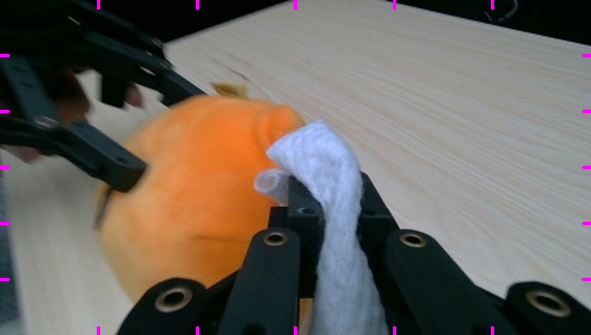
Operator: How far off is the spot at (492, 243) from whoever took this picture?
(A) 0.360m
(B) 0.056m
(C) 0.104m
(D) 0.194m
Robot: D
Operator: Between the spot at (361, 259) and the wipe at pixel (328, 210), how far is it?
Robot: 0.016m.
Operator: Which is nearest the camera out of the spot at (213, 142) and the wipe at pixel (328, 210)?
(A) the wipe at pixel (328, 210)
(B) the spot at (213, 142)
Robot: A
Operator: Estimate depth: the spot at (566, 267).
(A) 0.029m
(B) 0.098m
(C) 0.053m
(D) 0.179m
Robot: D
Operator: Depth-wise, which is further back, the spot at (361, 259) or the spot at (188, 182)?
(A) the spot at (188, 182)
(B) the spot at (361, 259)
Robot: A
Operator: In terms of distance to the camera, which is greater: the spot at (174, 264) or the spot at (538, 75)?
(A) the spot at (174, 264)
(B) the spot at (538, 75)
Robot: B
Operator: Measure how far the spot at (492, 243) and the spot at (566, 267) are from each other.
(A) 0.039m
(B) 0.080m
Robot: A
